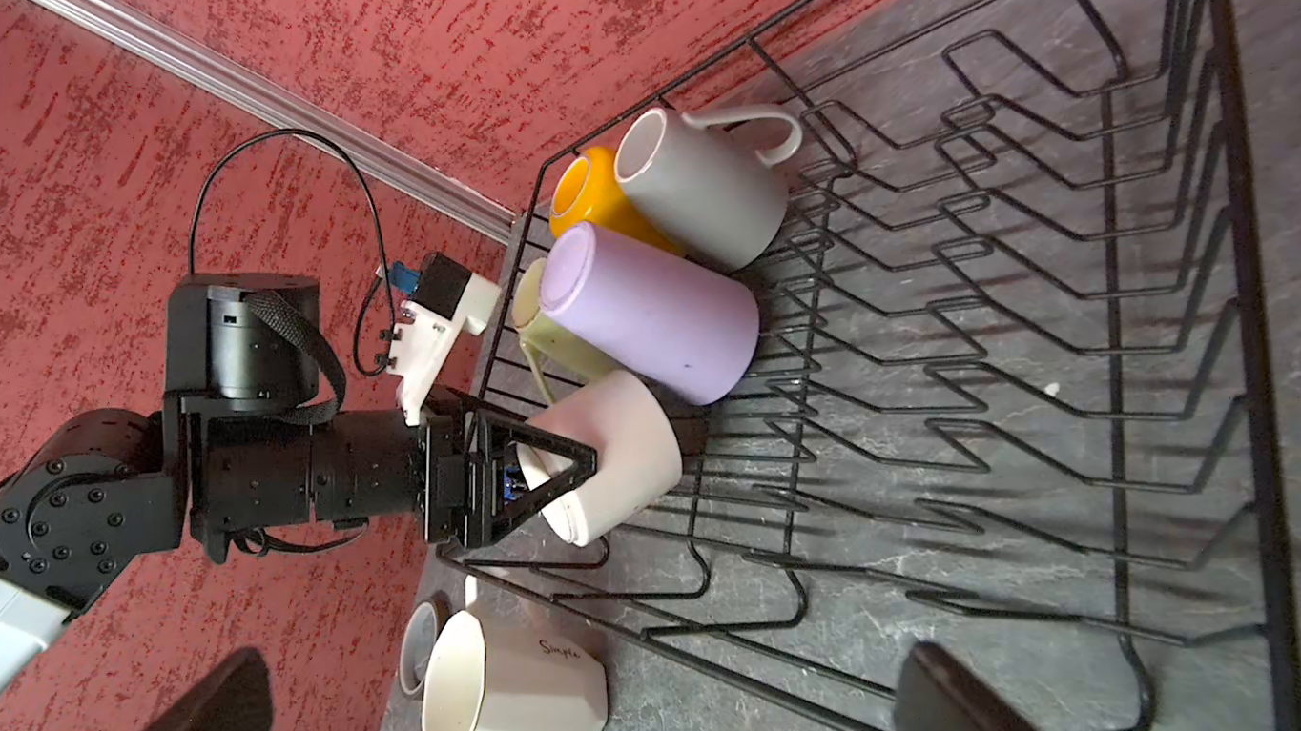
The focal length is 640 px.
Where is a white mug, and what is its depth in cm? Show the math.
Location: (695, 180)
Edges: (616, 157), (787, 196)
Span in the image = √((787 - 616)² + (196 - 157)²) = 175 px
Physical span ≈ 11.8 cm
Distance from the camera = focal length × physical span / span in the image = 640 × 11.8 / 175 = 43.2 cm
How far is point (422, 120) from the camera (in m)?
0.795
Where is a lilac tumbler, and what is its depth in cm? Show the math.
Location: (651, 307)
Edges: (547, 258), (751, 360)
Span in the image = √((751 - 547)² + (360 - 258)²) = 228 px
Physical span ≈ 14.3 cm
Distance from the camera = focal length × physical span / span in the image = 640 × 14.3 / 228 = 40.1 cm
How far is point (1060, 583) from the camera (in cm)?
27.0
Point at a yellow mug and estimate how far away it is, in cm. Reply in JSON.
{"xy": [588, 200], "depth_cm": 48.0}
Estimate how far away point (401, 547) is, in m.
0.832
